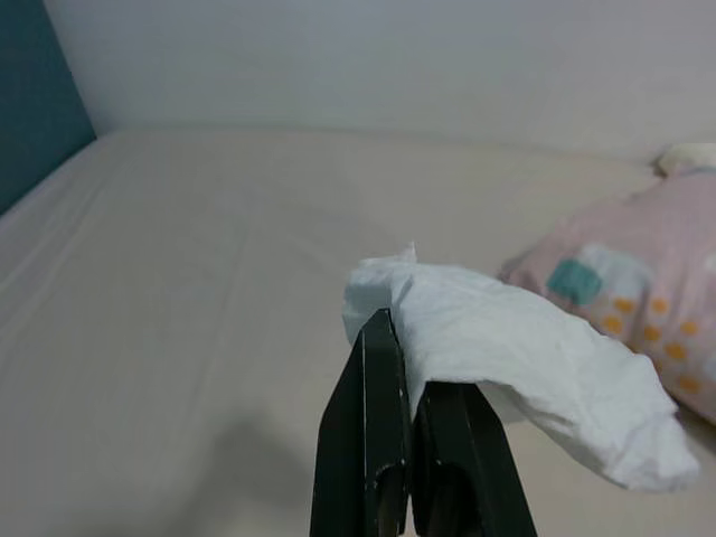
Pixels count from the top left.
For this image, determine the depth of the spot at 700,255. 417 millimeters.
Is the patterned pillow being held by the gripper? No, it isn't.
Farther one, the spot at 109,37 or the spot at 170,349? The spot at 109,37.
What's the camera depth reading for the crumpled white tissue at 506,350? 84 millimeters.
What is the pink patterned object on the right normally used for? It is a pillow, normally used to support the head or body while resting.
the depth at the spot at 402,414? 69 millimeters.
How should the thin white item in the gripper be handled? Hold it gently and avoid pulling hard, since it is thin and could tear or slip.
